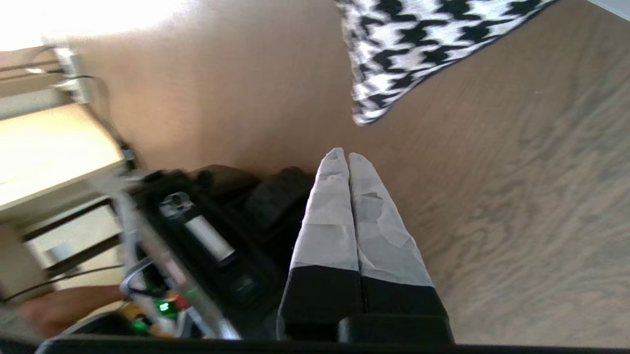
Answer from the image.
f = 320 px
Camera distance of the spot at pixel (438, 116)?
34.2 centimetres
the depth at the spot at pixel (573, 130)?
26.8 centimetres
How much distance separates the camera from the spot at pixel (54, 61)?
124.3 centimetres
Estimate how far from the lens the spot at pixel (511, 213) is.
33.5 centimetres
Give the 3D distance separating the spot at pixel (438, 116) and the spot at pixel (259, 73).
29.5 centimetres
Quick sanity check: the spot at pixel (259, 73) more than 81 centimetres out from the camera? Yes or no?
no
